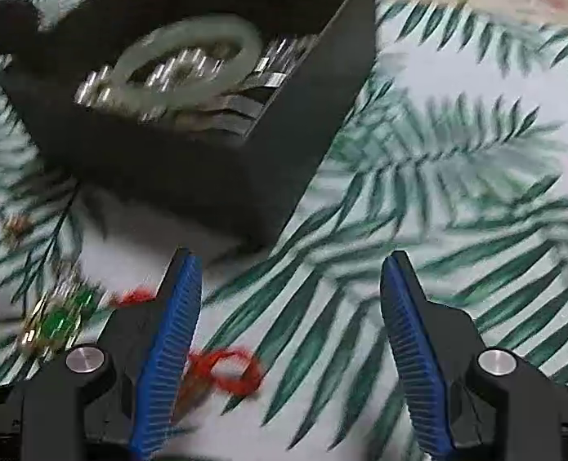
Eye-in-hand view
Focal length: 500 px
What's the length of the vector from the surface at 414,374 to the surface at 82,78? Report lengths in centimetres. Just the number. 21.0
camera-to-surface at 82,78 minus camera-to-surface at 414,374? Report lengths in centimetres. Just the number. 13.6
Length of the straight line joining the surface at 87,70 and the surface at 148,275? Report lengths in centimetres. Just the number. 11.5
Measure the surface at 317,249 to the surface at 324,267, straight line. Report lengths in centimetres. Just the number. 0.8
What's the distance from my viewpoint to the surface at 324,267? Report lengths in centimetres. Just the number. 17.8
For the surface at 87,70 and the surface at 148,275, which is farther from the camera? surface at 87,70
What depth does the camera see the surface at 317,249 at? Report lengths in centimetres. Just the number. 18.3
